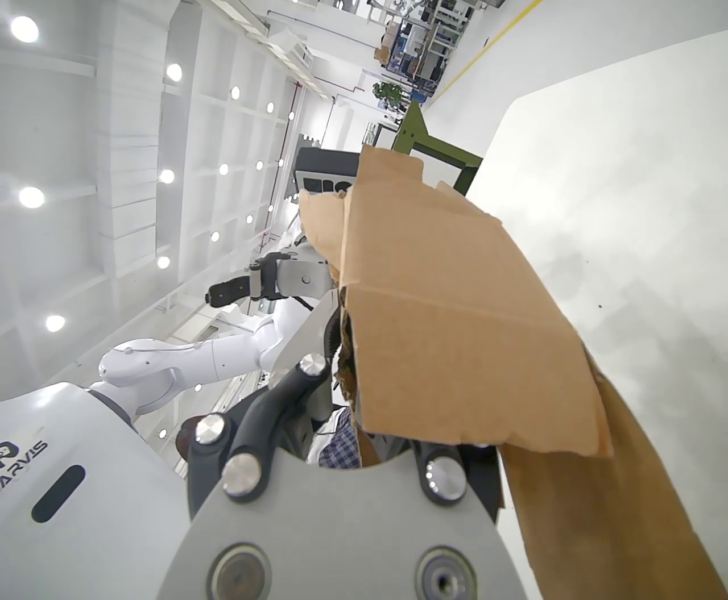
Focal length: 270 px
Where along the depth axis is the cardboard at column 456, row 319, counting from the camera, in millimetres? 70 mm
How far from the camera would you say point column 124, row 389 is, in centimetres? 45.7 cm
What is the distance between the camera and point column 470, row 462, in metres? 0.063 m
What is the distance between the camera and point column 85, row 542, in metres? 0.266 m
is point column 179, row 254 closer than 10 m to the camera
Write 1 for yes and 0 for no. 1
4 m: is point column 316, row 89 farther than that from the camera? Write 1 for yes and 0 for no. 1
